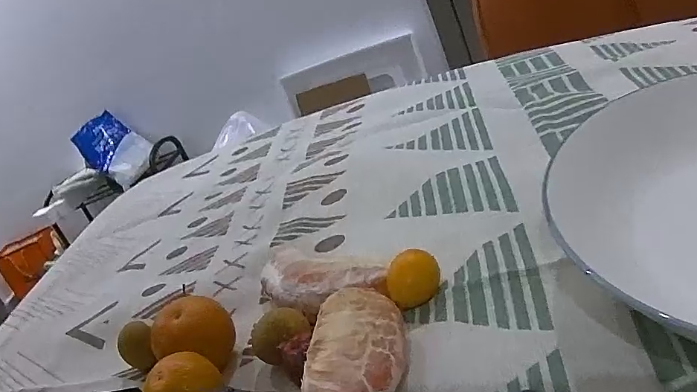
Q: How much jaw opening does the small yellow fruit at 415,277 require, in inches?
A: 0.9 in
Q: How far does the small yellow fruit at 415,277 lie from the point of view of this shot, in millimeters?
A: Looks like 234 mm.
